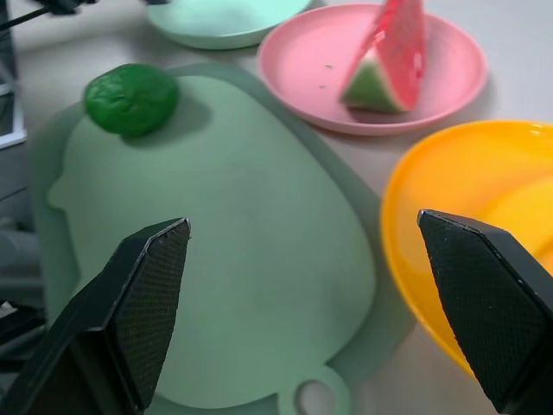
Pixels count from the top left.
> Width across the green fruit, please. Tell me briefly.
2.7 inches or so.
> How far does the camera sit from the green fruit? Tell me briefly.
Looks like 9.8 inches.
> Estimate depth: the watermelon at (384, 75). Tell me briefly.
8.9 inches or so.
